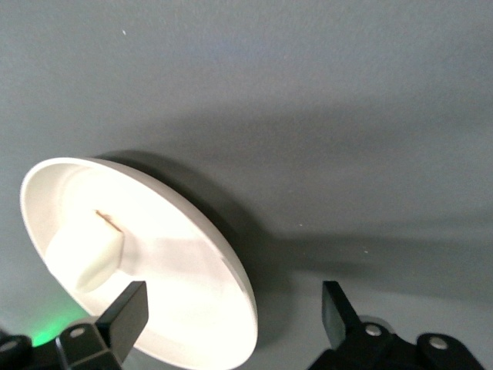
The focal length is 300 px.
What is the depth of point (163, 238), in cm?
20.7
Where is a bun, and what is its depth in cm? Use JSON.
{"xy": [85, 255], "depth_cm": 21.7}
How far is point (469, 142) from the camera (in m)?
0.114
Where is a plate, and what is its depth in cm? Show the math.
Pixel: (178, 263)
Opposite edges: (25, 175), (256, 341)
Apparent span = √((256 - 25)² + (341 - 175)²) = 284 px
Real span ≈ 18.4 cm
Depth = focal length × real span / apparent span = 300 × 18.4 / 284 = 19.4 cm
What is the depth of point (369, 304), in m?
0.177
